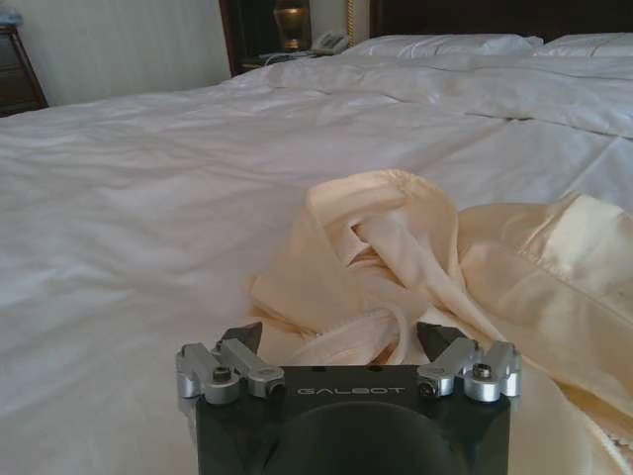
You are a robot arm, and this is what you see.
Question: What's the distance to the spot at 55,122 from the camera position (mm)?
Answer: 1084mm

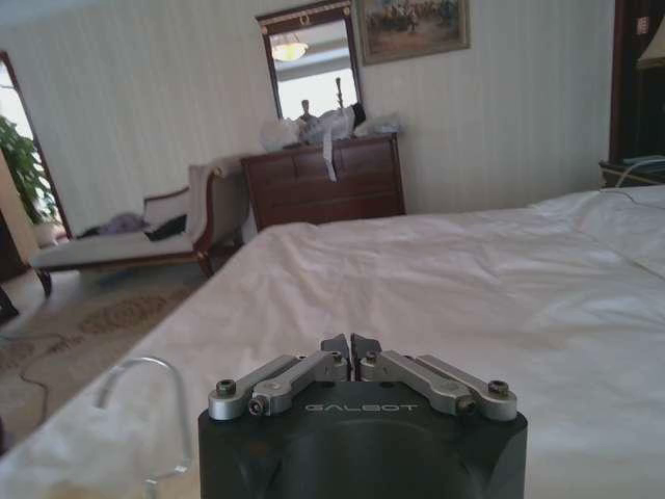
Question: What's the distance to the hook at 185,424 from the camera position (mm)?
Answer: 575mm

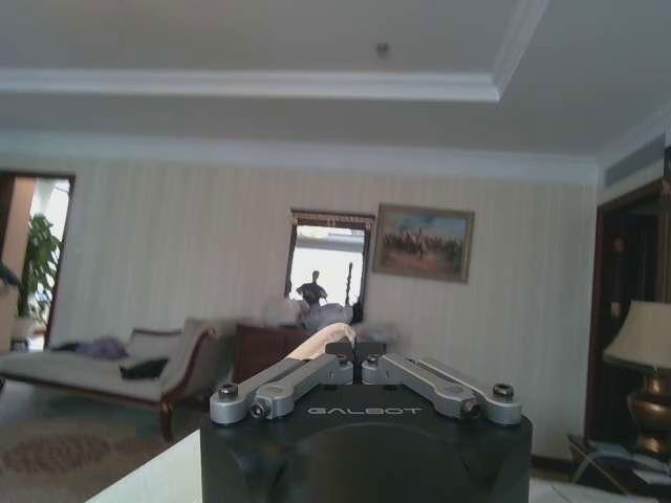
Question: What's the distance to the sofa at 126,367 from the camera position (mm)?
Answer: 3147mm

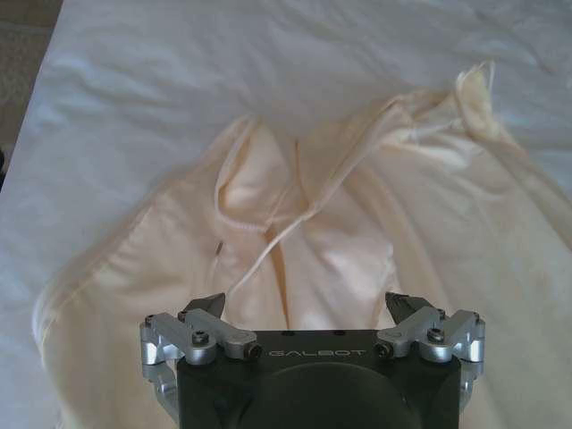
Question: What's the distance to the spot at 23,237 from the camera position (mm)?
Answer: 291mm

